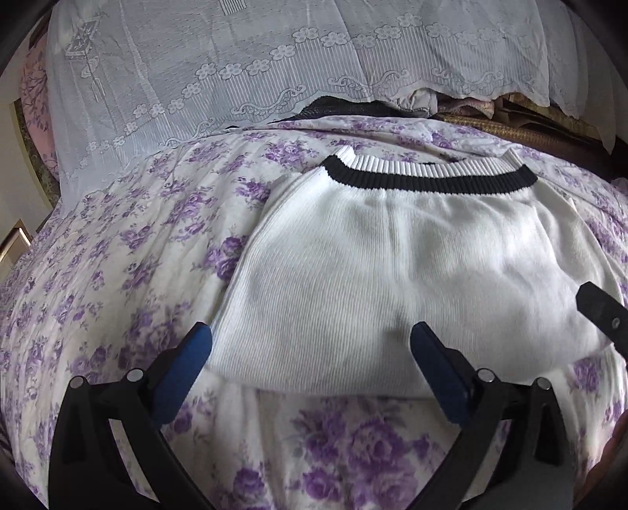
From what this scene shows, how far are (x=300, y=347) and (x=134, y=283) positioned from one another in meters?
0.16

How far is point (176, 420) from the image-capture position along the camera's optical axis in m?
0.10

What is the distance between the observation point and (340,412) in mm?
98

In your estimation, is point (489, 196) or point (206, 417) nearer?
point (206, 417)

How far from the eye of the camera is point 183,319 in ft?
0.47

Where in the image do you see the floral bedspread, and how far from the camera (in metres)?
(118, 255), 0.201 metres

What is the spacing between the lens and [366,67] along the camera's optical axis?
37.5 centimetres

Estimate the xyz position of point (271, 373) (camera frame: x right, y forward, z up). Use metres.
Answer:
(-0.021, 0.117, -0.062)

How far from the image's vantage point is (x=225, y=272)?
6.62 inches

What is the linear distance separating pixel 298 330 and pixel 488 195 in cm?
22.9

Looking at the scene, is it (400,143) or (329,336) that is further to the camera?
(400,143)

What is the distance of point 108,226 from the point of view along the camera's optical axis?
0.29 m

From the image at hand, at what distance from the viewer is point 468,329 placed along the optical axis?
0.11 metres

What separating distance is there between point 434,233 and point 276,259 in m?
0.12

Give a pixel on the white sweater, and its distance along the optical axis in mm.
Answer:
[393,275], 143 mm

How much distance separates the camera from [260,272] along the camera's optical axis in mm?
152

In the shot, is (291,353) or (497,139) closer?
(291,353)

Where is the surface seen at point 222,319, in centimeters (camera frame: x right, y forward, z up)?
(-5.5, 13.9, -3.9)
